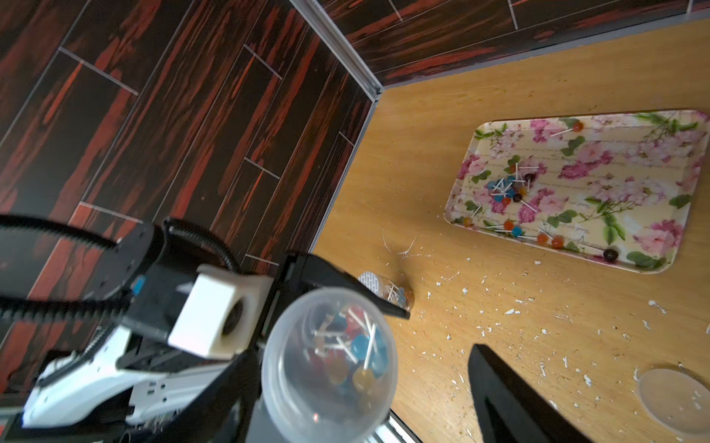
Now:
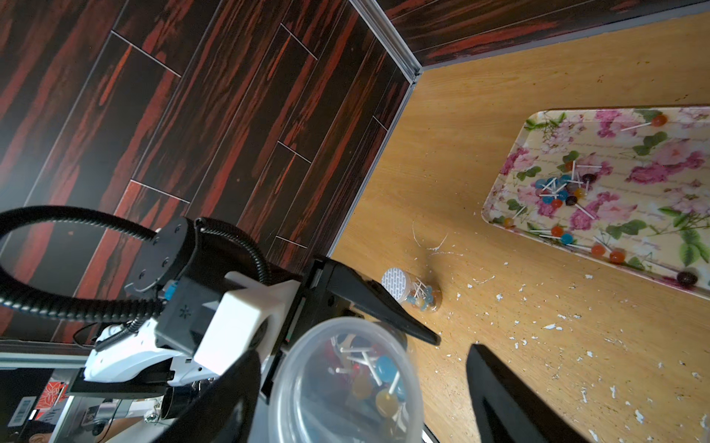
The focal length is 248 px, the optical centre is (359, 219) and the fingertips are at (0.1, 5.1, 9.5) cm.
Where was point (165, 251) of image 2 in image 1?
[130, 256]
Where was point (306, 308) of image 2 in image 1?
[280, 300]
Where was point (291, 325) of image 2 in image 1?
[267, 317]
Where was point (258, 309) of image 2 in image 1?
[233, 287]
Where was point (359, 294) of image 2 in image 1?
[333, 283]
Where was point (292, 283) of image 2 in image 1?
[266, 278]
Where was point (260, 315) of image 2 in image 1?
[234, 293]
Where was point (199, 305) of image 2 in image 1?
[172, 289]
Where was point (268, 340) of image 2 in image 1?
[244, 326]
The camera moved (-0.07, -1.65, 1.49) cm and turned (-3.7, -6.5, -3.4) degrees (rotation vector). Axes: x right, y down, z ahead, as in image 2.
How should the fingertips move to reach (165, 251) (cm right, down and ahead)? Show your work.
Same point in image 1: (130, 256)
Lens distortion: small
Without the rotation = (130, 256) rotated by (3.7, 6.5, 3.4) degrees = (177, 226)
Parallax in y = 226 - 251 = -25 px
Pixels from centre = 226 - 219 = 7 px
Depth = (focal length * move down - pixels from centre * move ahead) / parallax = (248 * (-1.65) - 7 * 1.49) / (-25) = (-409.2 - 10.43) / (-25) = -419.63 / (-25) = 16.8 cm
Right of the camera ~ -13.2 cm
Down from the camera ~ 2.0 cm
Offset = (right, down, depth) - fingertips = (-13.2, 2.0, 16.8) - (0.1, 5.1, 9.5) = (-13.3, -3.1, 7.3) cm
Is that point where the fingertips would close? no
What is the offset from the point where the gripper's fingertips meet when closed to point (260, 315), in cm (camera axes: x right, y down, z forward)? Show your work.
Same point in image 1: (234, 293)
Lens distortion: small
Without the rotation = (234, 293) rotated by (3.7, 6.5, 3.4) degrees = (266, 267)
Parallax in y = 267 - 315 = -48 px
Pixels from centre = 267 - 219 = 48 px
Depth = (focal length * move down - pixels from centre * move ahead) / parallax = (248 * (-1.65) - 48 * 1.49) / (-48) = (-409.2 - 71.52) / (-48) = -480.72 / (-48) = 10.0 cm
Right of the camera ~ -4.0 cm
Down from the camera ~ 3.6 cm
Offset = (right, down, depth) - fingertips = (-4.0, 3.6, 10.0) - (0.1, 5.1, 9.5) = (-4.1, -1.5, 0.5) cm
Is that point where the fingertips would close? maybe
